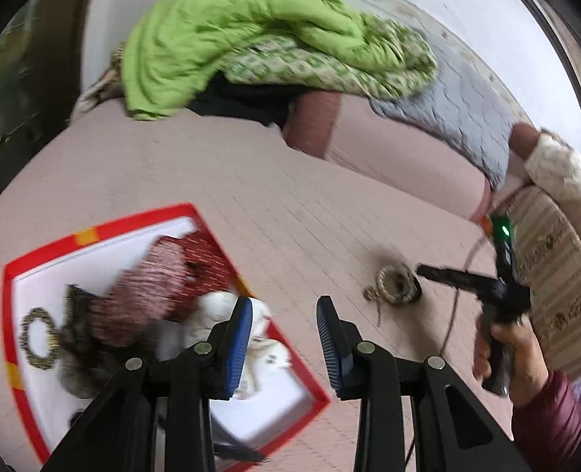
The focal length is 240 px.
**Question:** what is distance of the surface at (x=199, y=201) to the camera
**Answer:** About 31.5cm

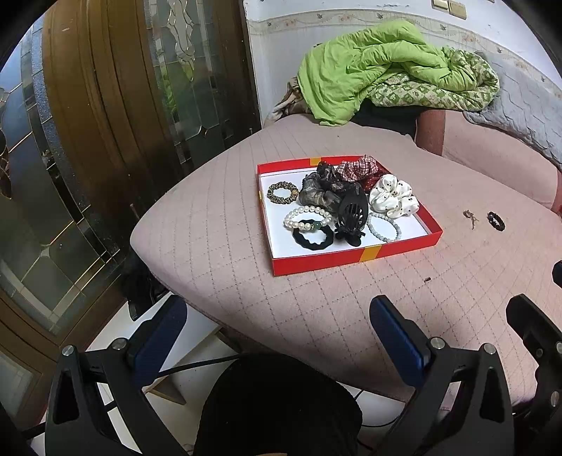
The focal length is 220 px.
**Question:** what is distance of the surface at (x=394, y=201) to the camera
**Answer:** About 30.7cm

